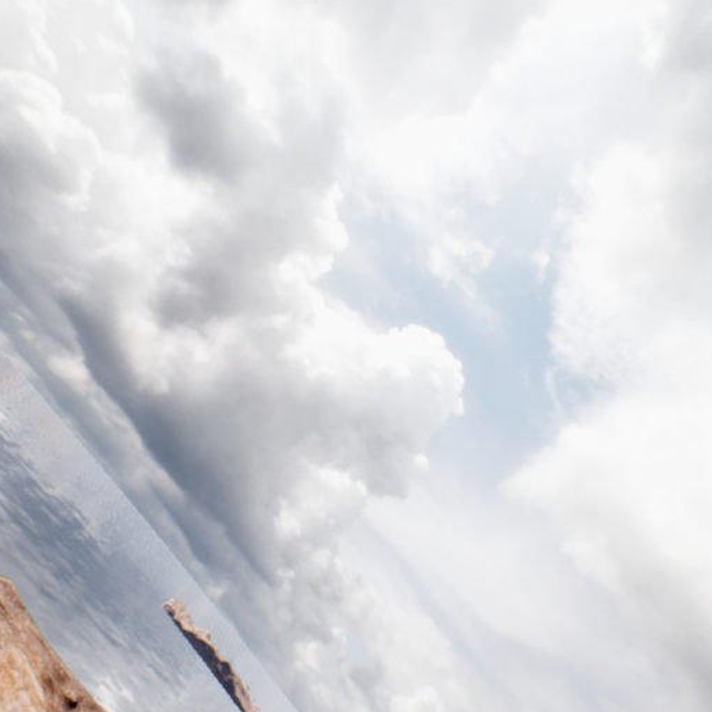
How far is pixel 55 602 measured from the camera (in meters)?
79.8

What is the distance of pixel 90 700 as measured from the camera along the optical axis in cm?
4136

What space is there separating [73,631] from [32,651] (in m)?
52.2

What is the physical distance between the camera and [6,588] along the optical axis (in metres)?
37.1

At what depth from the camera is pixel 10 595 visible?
37.2 metres

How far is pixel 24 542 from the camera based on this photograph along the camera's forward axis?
285ft

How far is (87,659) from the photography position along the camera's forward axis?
75.1m

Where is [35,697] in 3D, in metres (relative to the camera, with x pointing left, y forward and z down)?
(19.59, 31.11, 20.84)

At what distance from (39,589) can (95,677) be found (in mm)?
16319

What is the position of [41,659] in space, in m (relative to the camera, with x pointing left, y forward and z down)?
(22.68, 36.40, 21.79)

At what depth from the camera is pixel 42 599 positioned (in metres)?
76.0

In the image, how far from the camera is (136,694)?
8297 centimetres

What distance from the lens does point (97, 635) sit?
86.3m

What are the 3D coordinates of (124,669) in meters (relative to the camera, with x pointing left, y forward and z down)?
(39.95, 86.89, 54.37)
